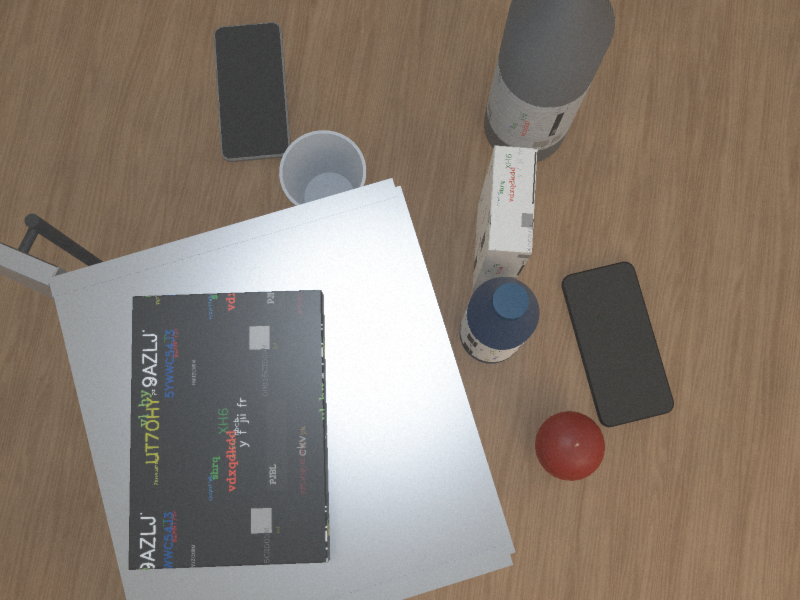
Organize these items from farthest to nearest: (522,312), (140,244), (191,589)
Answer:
(140,244) > (522,312) > (191,589)

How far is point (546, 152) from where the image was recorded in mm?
968

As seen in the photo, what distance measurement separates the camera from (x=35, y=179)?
99.0cm

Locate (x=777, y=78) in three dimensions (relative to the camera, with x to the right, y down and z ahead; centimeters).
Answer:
(40.4, -23.7, 100.8)

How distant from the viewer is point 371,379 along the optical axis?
56.1cm

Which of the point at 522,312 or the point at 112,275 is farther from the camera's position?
the point at 522,312

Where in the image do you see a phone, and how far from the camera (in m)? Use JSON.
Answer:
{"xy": [251, 92], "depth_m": 0.998}

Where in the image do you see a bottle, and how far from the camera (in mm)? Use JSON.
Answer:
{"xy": [498, 319], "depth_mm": 800}

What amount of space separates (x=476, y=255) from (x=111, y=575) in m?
0.476

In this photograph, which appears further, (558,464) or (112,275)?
(558,464)

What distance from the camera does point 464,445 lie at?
553 mm

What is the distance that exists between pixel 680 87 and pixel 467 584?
56.3 centimetres

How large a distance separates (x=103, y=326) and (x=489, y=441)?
18.75 inches

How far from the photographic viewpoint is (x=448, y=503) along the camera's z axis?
1.796 feet

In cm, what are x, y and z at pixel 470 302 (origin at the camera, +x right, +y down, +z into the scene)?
(6.2, 0.2, 83.4)

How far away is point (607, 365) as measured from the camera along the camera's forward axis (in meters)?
0.945

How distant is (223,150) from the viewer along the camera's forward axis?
0.987m

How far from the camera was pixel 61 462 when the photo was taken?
3.076ft

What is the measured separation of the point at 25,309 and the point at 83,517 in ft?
0.723
